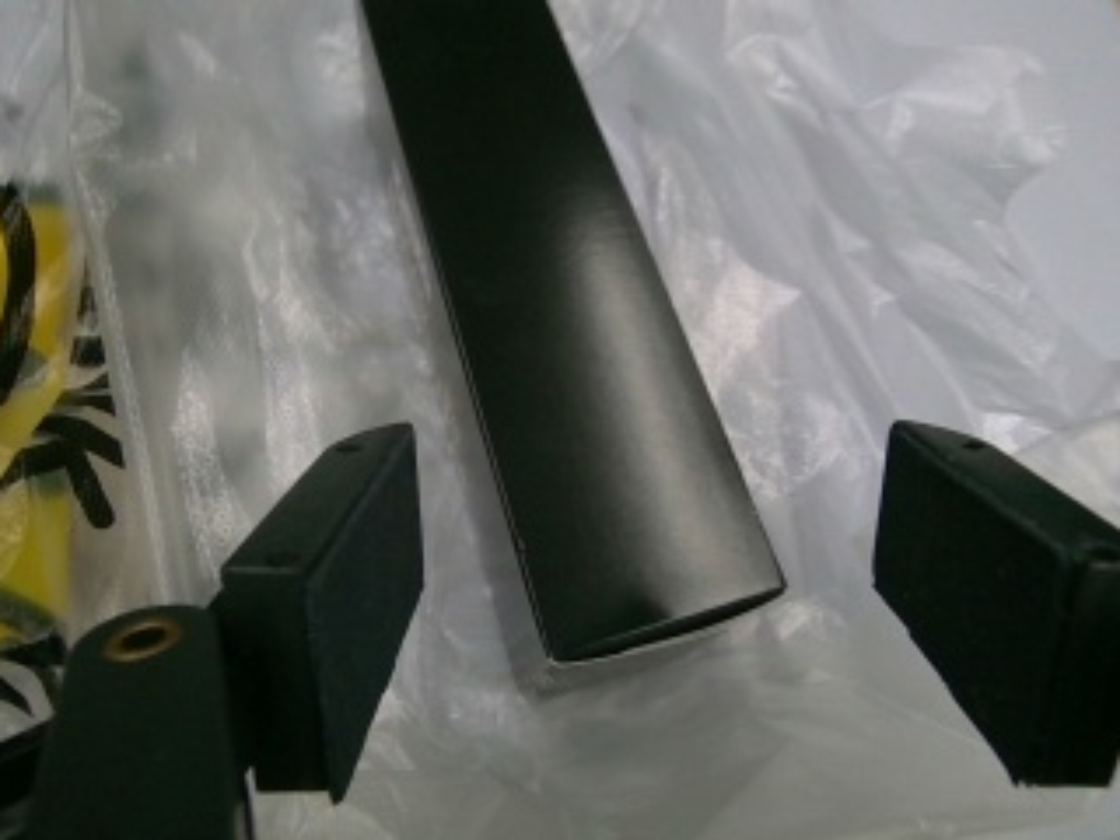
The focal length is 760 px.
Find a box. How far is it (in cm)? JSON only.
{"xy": [579, 334], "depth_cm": 15.7}
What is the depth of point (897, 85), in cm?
23.8
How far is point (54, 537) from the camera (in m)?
0.148
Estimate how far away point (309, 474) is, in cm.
8.4
